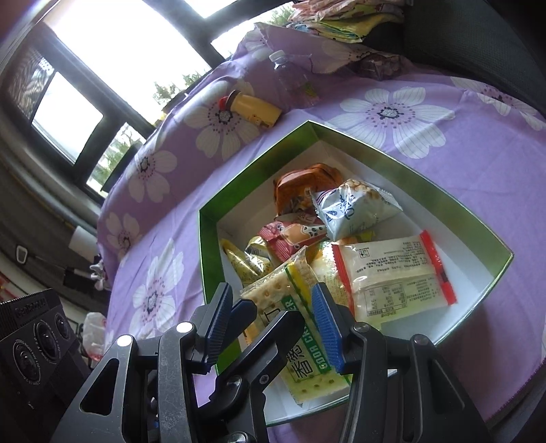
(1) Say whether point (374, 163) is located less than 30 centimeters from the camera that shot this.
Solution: Yes.
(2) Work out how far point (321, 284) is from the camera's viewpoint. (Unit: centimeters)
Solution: 10.9 centimeters.
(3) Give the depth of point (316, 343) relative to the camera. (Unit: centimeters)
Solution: 12.5 centimeters.
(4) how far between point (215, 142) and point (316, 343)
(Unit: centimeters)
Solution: 55.7 centimeters.
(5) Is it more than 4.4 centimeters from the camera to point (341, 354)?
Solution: Yes.
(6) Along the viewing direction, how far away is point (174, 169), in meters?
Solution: 0.563 meters.
